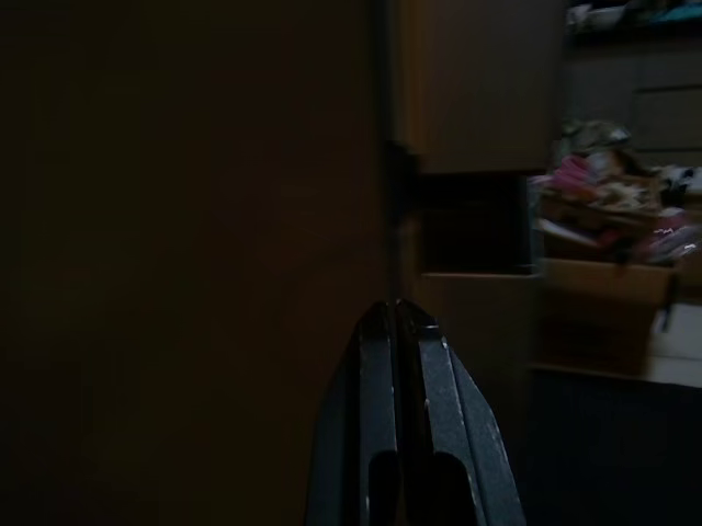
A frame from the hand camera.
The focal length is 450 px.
In the comparison between the spot at (406,304) and the spot at (511,498), the closer to the camera is the spot at (511,498).
Measured from the camera, the spot at (579,212) is 1139 millimeters away.
The z-distance from the camera to the spot at (509,487) is 65 millimeters.
Along the camera's viewing axis, the spot at (448,408) is 75 millimeters out.
The spot at (474,419) has a depth from the camera of 75 millimeters.
The estimated depth of the spot at (430,388) from the camera is 77 millimeters.
The segment joining the spot at (406,304) and the spot at (509,487) has a length of 41 millimeters.
